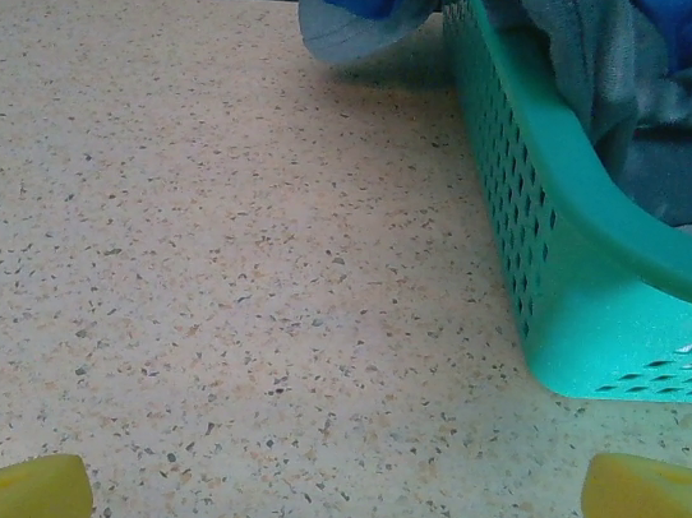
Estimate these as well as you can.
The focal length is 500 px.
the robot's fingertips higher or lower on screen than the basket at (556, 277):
Lower
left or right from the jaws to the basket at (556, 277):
Right
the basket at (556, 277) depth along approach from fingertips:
0.07 m
